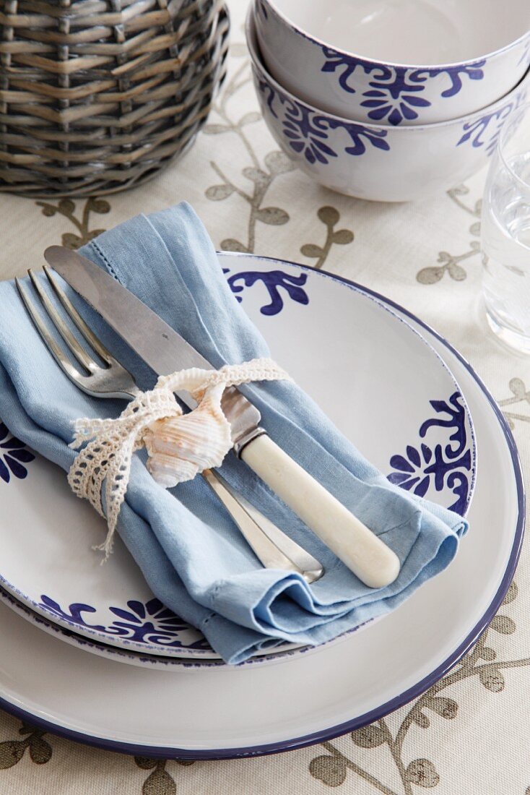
The z-distance from the camera to the fork is 23.2in.
Along the camera's viewing axis, the ridged scallop shell is 21.4in out.
The lace ribbon lies at roughly 21.6in from the camera.
Seen from the camera, the silverware located at [237, 415] lies at a depth of 22.5in.
Between the ridged scallop shell located at [188, 444] and the lace ribbon located at [159, 435], the distance is 0.5in.
Of the spot at [375, 413] and the spot at [309, 611], the shallower in depth is the spot at [309, 611].
Between the fork located at [127, 389] and the silverware located at [237, 415], the distance is 2.1in.
